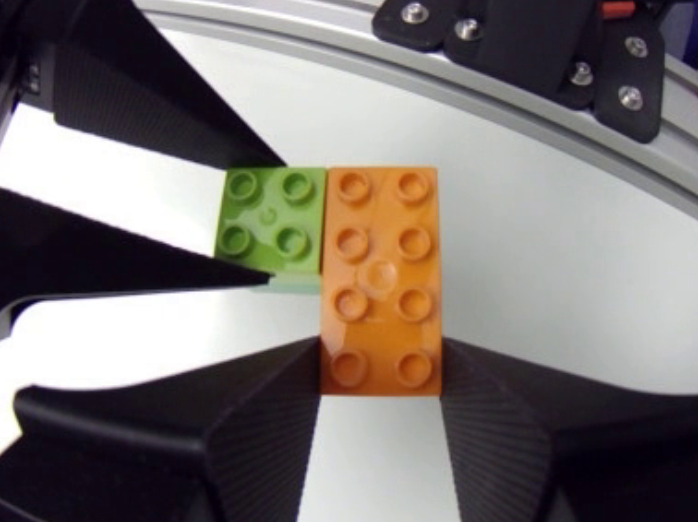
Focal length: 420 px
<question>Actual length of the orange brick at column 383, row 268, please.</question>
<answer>About 6.3 cm.</answer>
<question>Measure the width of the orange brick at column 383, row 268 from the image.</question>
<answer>About 3.2 cm.</answer>
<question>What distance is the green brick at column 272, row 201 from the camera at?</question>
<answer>About 12.0 cm.</answer>
